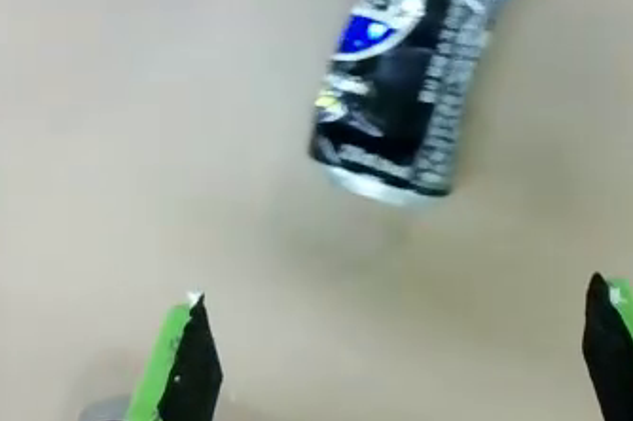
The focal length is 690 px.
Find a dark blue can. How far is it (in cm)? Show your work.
Pixel: (427, 25)
Edge pixels: (359, 0), (487, 46)
Size in the image = sqrt((487 - 359)^2 + (46 - 0)^2) = 136 px
Real size: about 4.2 cm
Distance = focal length * real size / size in the image = 690 * 4.2 / 136 = 21.3 cm
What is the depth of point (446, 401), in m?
0.27
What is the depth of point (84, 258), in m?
0.27
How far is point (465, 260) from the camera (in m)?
0.26
